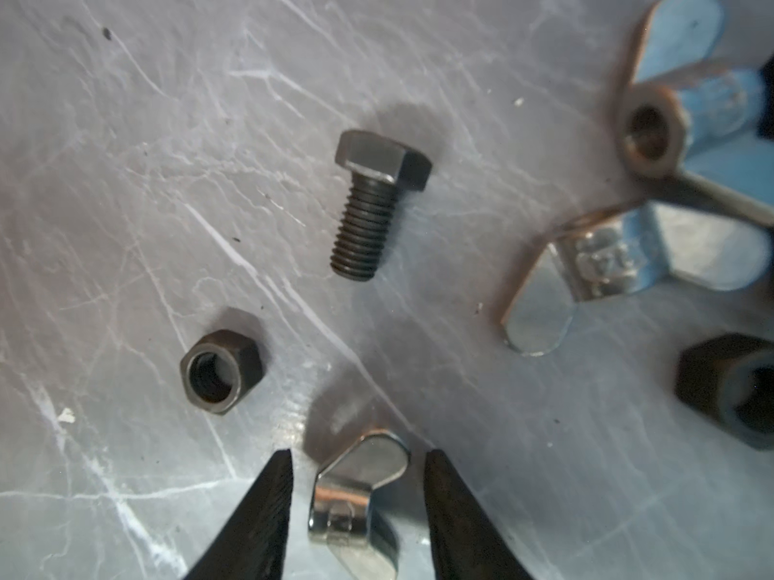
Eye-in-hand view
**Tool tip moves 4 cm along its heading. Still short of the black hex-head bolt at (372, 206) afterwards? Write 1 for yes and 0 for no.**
0

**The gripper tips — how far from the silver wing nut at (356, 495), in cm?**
0.8 cm in a straight line.

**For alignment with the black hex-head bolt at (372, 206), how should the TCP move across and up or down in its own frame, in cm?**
Go 0.5 cm to the right and 6.7 cm up.

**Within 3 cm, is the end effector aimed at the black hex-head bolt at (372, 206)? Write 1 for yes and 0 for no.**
0

